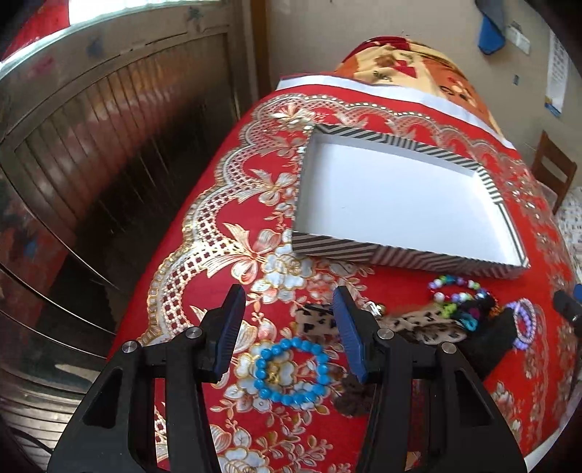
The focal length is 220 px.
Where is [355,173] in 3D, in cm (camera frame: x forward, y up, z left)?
(30.2, 9.3, -9.6)

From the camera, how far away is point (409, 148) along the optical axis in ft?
1.046

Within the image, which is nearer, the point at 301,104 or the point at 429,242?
the point at 429,242

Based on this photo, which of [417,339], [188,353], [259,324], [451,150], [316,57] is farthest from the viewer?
[316,57]

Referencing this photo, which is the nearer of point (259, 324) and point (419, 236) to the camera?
point (259, 324)

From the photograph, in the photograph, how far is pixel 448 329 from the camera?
0.430ft

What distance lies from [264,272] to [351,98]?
421 mm

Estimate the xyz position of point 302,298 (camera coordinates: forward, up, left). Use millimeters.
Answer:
(203, -56, -13)

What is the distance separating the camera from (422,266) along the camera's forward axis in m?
0.201

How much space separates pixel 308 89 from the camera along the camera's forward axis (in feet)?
1.395

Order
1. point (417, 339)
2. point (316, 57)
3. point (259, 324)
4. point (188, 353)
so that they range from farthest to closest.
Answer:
point (316, 57) → point (259, 324) → point (417, 339) → point (188, 353)

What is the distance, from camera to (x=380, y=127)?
381 mm

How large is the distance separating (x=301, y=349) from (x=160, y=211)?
14.61 inches

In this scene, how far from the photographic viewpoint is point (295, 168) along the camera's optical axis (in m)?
0.313

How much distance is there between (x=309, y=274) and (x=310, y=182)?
128mm

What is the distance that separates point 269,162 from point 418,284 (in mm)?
259

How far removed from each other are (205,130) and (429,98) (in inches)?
22.35

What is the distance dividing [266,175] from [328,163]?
0.092 metres

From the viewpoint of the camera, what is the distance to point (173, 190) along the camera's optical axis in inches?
16.69

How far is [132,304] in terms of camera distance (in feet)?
0.645

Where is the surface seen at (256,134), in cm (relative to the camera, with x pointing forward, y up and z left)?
(37.6, 18.9, 5.7)

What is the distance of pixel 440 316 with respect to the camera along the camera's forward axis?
15.2 centimetres

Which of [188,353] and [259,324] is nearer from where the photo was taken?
[188,353]
